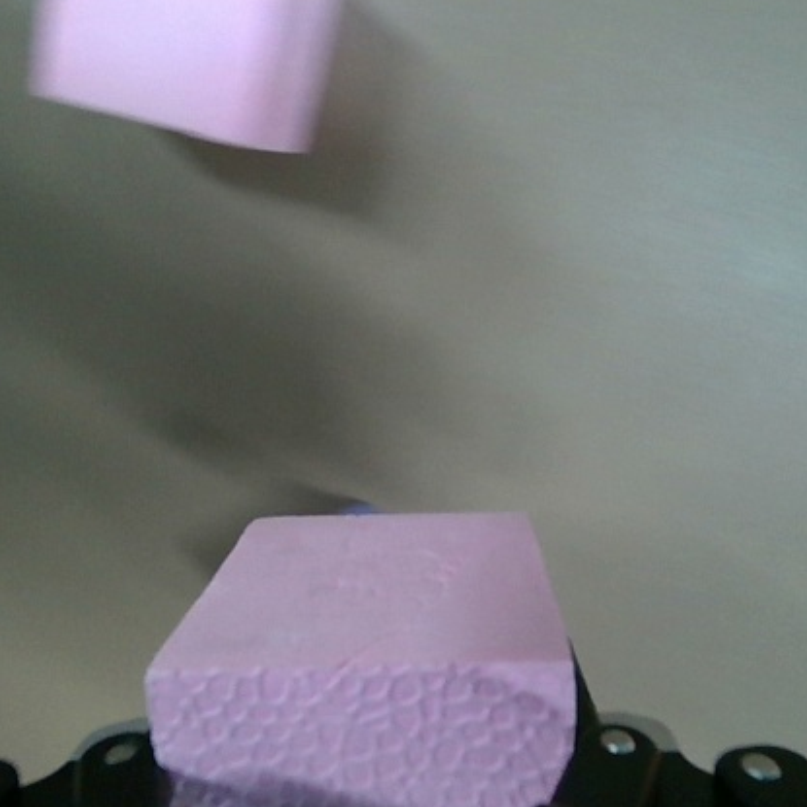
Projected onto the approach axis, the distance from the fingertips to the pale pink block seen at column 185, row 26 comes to 6.0 centimeters.
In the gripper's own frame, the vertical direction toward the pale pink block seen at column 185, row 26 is up.
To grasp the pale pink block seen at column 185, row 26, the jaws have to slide left.
